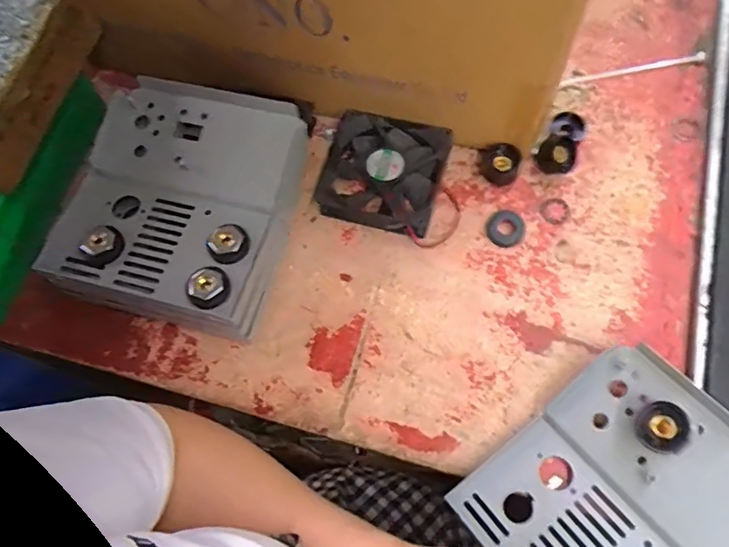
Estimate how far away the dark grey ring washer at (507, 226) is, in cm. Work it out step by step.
Opposite edges: (485, 228), (525, 228)
Physical size: about 3.2 cm
Size in pixels = 525 - 485 = 40 px
Focal length: about 580 px
Distance = focal length * physical size / size in pixels = 580 * 3.2 / 40 = 46.4 cm
